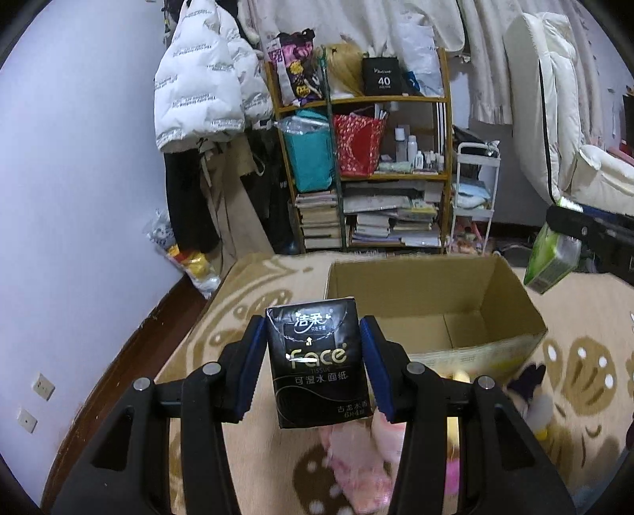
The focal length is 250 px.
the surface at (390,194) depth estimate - 1.039 metres
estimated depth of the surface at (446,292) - 0.317 metres
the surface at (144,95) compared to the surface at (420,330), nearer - The surface at (420,330)
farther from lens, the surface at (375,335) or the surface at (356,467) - The surface at (356,467)
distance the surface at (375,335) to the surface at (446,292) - 0.273 metres
